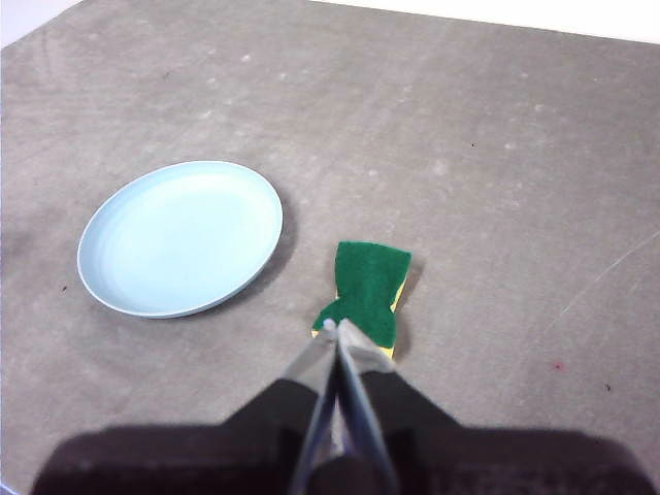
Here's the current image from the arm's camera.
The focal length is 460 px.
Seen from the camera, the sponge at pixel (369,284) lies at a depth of 15.5 inches.
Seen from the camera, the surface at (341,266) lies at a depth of 16.2 inches.
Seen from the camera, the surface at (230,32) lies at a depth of 30.2 inches.
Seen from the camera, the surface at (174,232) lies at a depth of 19.3 inches.
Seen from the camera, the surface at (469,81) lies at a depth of 24.6 inches.
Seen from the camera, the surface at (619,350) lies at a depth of 14.8 inches.
